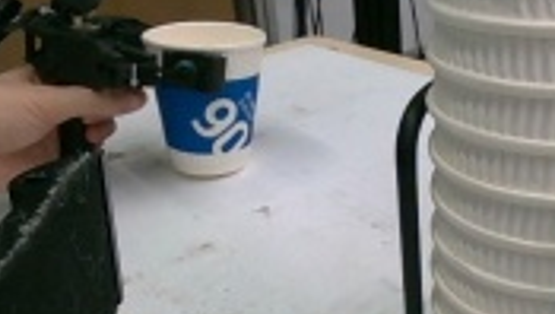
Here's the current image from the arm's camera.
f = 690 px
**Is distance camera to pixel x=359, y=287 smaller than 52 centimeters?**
Yes.

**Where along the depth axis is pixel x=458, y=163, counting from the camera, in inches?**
7.5 inches.

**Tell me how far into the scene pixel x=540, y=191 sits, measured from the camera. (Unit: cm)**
17.4 centimeters.

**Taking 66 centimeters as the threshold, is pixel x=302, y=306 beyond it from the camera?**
No.

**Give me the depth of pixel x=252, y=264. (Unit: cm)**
37.9 centimeters.

